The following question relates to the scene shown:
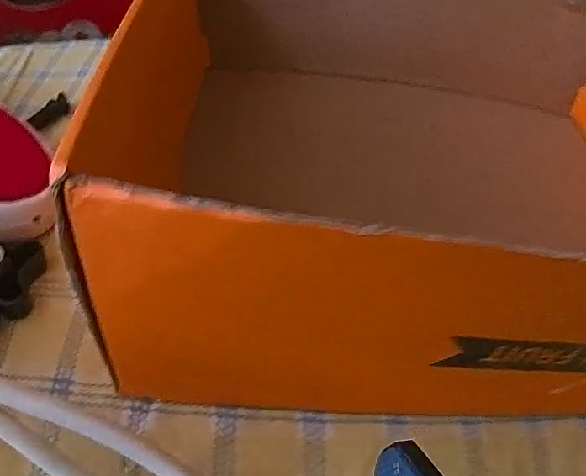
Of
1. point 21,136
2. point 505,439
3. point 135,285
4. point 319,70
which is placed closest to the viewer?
point 135,285

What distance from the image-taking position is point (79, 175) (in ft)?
0.334

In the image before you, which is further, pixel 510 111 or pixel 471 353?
pixel 510 111

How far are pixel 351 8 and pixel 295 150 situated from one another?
0.112m

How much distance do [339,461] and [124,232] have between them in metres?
0.102

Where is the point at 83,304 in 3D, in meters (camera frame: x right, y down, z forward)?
(-0.055, 0.017, 0.128)

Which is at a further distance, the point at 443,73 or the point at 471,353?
the point at 443,73

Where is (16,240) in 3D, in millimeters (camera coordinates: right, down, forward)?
(-115, -1, 195)

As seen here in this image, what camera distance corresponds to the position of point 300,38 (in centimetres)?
31.7

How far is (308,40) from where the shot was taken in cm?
31.8

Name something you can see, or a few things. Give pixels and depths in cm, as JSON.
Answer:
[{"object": "orange box", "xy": [427, 306], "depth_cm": 11.9}]

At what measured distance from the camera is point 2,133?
0.219m

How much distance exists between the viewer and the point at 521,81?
0.337 meters

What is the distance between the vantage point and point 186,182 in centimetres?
24.4

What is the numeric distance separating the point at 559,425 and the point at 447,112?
21.0 cm

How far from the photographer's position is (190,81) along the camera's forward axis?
27.5cm

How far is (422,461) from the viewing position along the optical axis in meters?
0.094

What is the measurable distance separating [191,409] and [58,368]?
0.167ft
